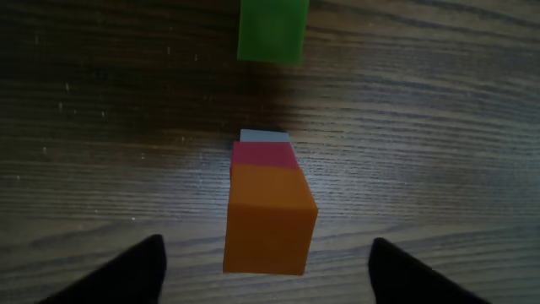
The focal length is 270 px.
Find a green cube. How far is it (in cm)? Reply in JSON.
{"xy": [272, 18], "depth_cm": 10.5}
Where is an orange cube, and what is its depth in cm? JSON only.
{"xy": [272, 211], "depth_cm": 8.1}
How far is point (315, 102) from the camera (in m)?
0.147
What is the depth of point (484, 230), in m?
0.187
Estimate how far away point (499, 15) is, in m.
0.137
